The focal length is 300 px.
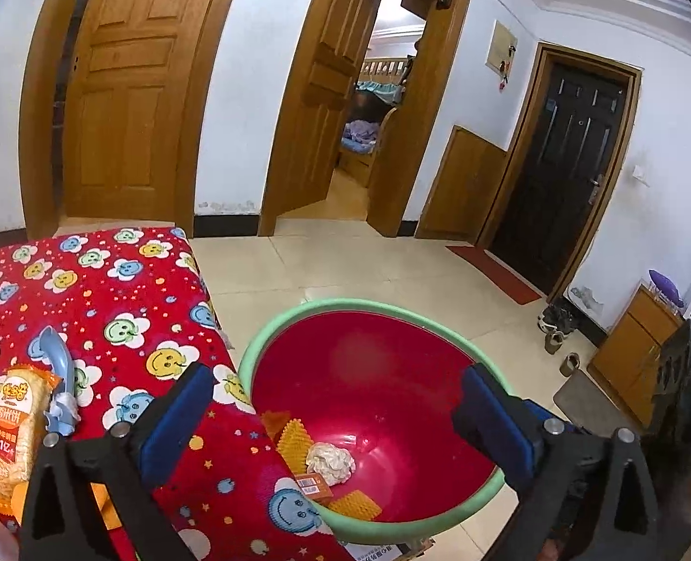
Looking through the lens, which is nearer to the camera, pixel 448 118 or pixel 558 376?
pixel 558 376

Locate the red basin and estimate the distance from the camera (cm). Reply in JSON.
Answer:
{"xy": [368, 361], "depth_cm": 35.4}

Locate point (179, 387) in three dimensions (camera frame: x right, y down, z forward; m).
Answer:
(-0.056, 0.037, 0.085)

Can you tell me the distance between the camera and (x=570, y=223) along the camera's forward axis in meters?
1.77

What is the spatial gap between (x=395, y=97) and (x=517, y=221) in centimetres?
188.7

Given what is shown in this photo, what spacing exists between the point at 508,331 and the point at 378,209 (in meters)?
1.25

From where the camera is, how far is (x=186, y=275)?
0.25m

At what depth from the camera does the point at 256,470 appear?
0.13 meters

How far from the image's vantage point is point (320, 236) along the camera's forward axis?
176.4cm

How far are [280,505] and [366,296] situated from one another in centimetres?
124.0

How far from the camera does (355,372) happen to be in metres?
0.36

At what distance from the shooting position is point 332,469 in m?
0.34

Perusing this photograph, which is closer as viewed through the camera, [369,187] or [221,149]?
[221,149]

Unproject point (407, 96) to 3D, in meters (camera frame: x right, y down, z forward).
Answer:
(0.418, -1.225, 1.675)

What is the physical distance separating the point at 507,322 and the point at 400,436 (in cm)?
137.3

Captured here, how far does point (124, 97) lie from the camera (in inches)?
38.42

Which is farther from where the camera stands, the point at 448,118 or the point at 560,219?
the point at 560,219

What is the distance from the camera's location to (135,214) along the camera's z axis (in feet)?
4.40
